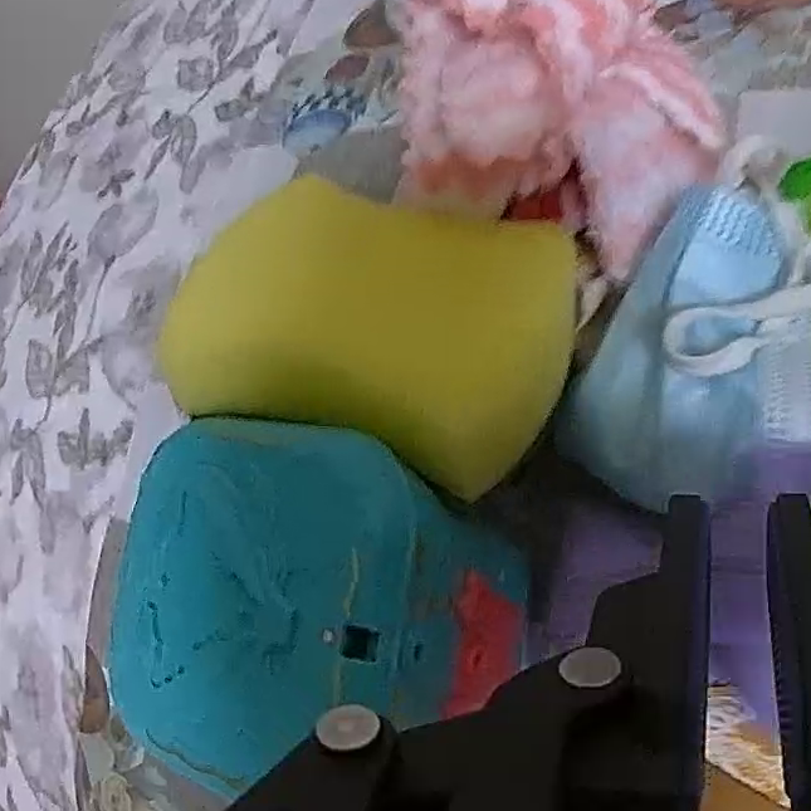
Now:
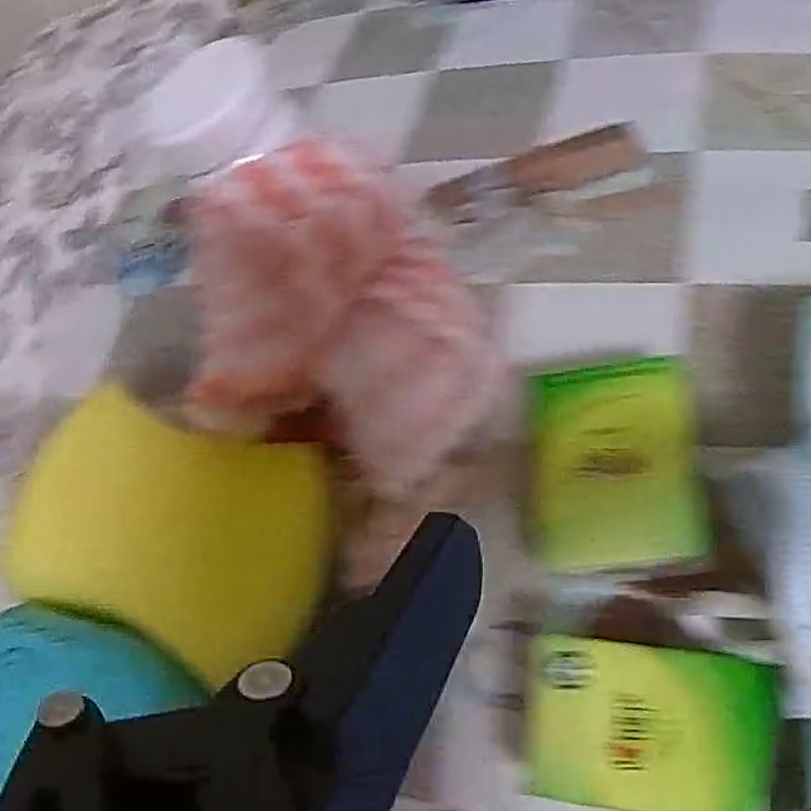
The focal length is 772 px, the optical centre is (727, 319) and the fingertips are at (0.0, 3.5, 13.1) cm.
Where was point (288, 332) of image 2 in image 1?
[534, 98]
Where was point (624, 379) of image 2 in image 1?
out of view
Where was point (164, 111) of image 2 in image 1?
out of view
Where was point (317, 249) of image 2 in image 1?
[566, 15]
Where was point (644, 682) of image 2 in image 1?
out of view
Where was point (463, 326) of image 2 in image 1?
[708, 119]
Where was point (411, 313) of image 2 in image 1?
[659, 97]
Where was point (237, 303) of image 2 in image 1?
[469, 76]
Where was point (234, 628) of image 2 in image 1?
[477, 409]
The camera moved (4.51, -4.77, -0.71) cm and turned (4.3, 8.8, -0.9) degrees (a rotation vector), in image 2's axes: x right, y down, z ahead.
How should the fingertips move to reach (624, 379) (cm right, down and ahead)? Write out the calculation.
In image 1: out of view, so can't triangulate
Depth by eye ≈ 23.0 cm
Right of the camera = (x − centre x) × depth / focal length = (624 − 727) × 23.0 / 772 = -3.1 cm
Down from the camera = (y − centre y) × depth / focal length = (379 − 319) × 23.0 / 772 = 1.8 cm
Offset = (right, down, depth) − fingertips = (-3.1, 1.8, 23.0) − (0.0, 3.5, 13.1) = (-3.1, -1.7, 9.9) cm
If I closed now, would that point be between the fingertips? no
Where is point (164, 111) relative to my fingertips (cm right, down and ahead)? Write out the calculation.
In image 1: out of view, so can't triangulate
Depth by eye ≈ 19.7 cm
Right of the camera ≈ -18.5 cm
Down from the camera ≈ -6.9 cm
Offset = (right, down, depth) − fingertips = (-18.5, -6.9, 19.7) − (0.0, 3.5, 13.1) = (-18.5, -10.4, 6.6) cm
If I closed now, would that point be between the fingertips? no
